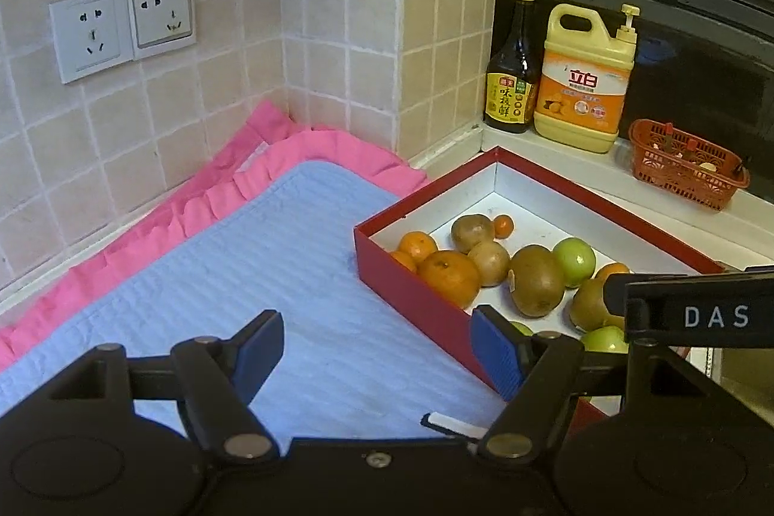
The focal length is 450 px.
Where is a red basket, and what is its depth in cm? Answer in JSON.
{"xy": [670, 158], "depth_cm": 54.7}
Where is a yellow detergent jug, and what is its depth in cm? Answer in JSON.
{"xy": [586, 66], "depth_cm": 60.2}
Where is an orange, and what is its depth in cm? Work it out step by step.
Location: (447, 272)
Endpoints: (426, 257), (478, 291)
Apparent span = √((478 - 426)² + (291 - 257)²) = 62 px
Physical span ≈ 5.7 cm
Depth = focal length × physical span / apparent span = 450 × 5.7 / 62 = 41.4 cm
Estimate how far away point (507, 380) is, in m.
0.109
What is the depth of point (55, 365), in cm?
32.1
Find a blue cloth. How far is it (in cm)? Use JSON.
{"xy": [357, 372], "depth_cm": 35.4}
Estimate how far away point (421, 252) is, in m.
0.435
